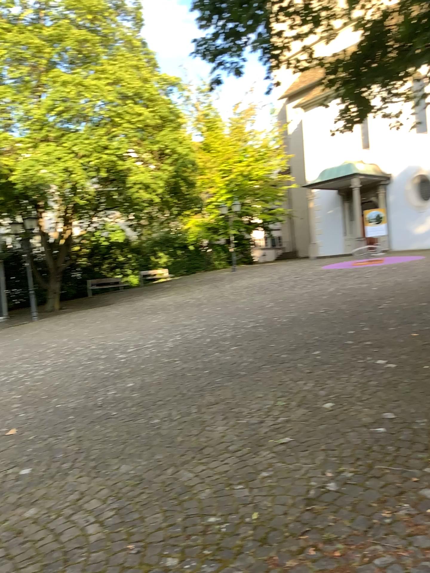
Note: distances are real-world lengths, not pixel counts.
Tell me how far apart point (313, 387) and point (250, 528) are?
2192mm

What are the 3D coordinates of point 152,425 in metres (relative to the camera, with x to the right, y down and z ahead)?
(-0.52, 1.21, 3.98)

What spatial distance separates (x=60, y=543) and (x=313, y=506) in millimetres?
1316

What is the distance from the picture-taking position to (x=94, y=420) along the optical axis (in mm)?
4289

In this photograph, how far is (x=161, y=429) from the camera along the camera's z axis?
12.6 ft

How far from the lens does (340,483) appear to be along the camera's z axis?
8.51 ft

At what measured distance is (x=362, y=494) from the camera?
2455 millimetres

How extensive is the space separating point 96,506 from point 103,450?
2.74ft

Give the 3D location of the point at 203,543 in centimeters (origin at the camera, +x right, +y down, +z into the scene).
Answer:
(-5, 124, 223)

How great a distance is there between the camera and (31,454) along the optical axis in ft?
12.3

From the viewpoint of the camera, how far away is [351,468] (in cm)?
275

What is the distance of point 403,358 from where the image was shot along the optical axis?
4.92 meters

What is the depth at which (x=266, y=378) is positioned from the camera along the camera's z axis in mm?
4852

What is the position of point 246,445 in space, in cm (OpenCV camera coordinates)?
(22, 115, 330)

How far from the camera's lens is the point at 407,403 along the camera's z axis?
3.65 meters
